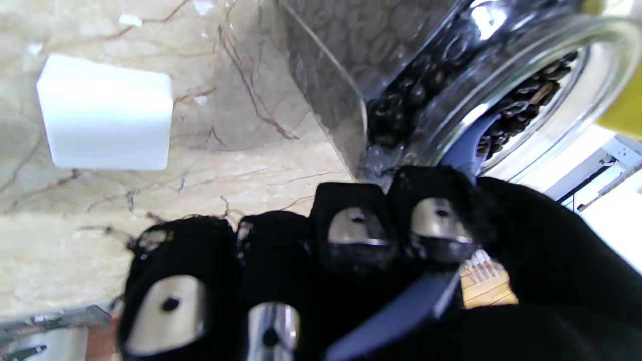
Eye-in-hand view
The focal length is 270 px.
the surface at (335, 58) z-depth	10.9 cm
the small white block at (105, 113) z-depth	14.5 cm
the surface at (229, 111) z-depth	20.6 cm
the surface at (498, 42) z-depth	8.0 cm
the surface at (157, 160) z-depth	17.9 cm
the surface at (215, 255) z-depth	7.9 cm
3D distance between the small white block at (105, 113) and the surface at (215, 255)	12.2 cm
